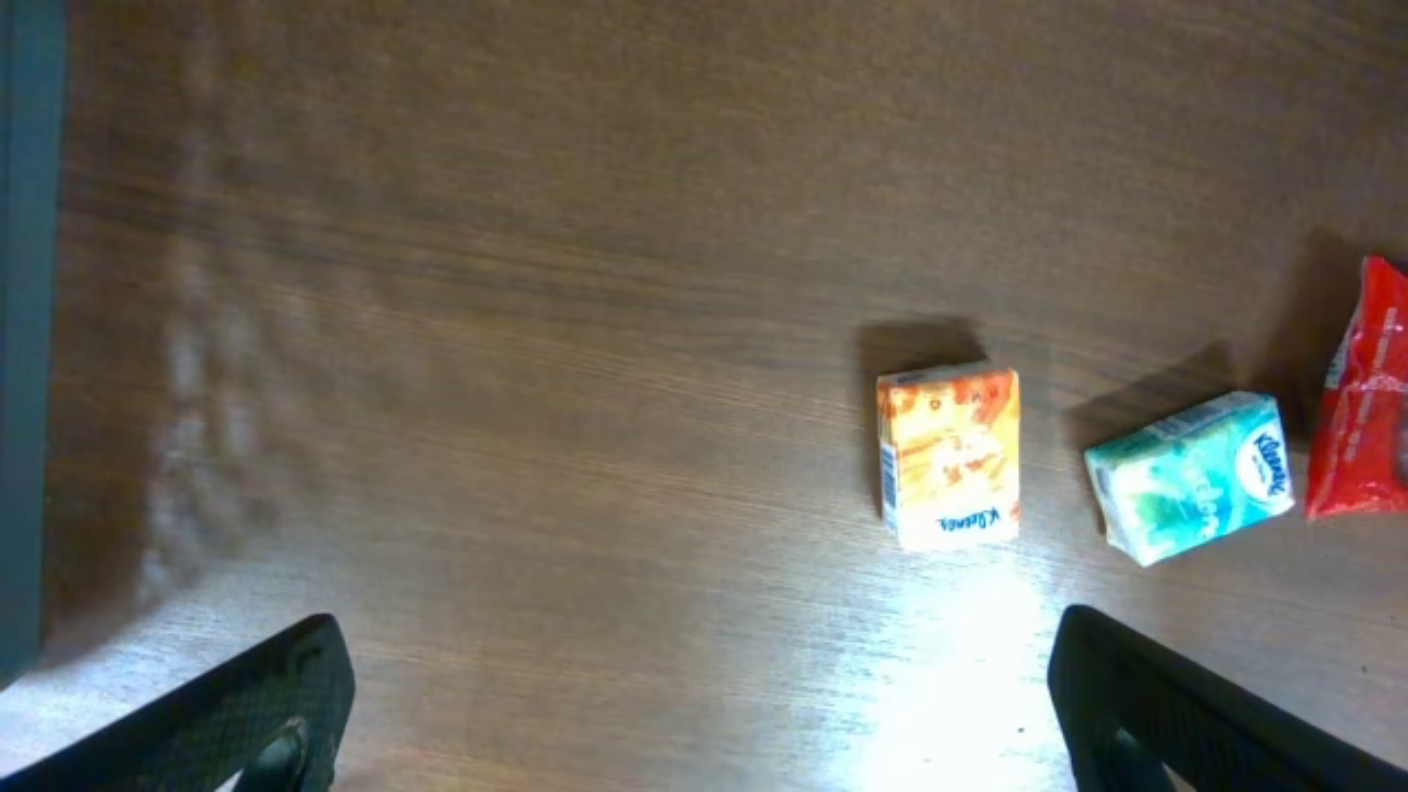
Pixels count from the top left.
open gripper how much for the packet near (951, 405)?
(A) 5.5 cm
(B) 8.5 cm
A
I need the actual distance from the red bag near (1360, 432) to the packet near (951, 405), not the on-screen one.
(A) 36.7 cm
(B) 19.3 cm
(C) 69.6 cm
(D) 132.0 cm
B
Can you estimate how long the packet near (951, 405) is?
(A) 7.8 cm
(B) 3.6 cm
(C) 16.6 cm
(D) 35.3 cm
A
